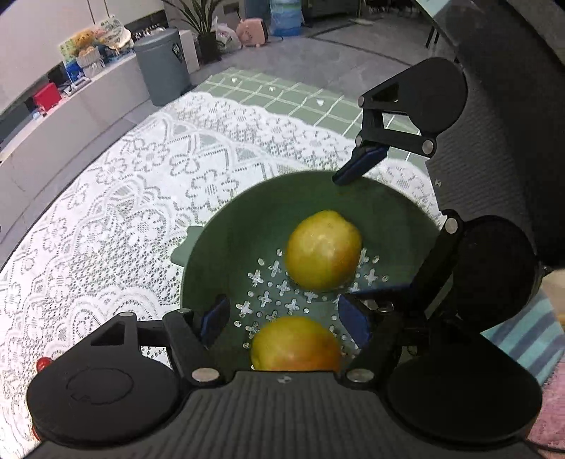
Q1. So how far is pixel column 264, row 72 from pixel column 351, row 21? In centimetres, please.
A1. 190.5 centimetres.

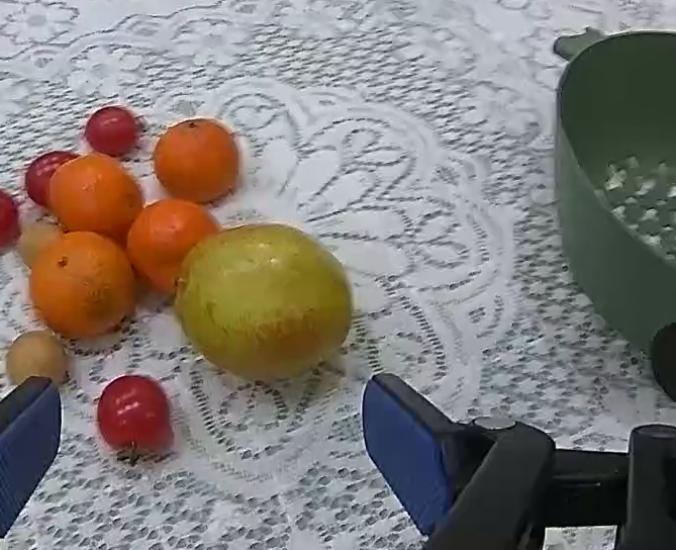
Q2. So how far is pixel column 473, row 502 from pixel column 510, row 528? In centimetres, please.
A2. 0.7 centimetres.

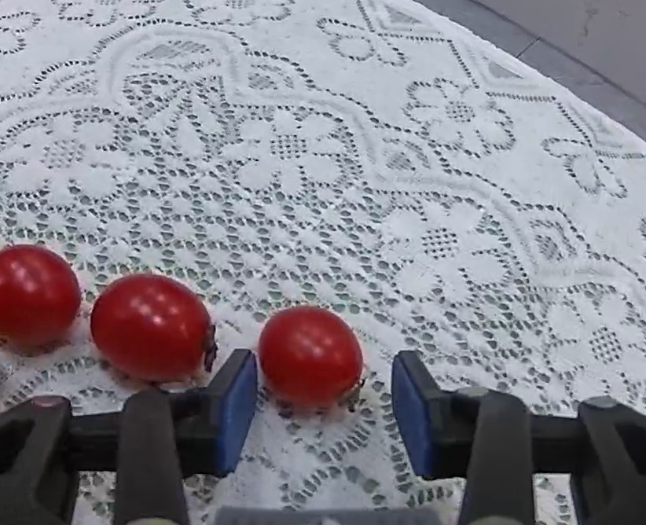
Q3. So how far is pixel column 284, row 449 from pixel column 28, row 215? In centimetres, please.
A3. 12.2 centimetres.

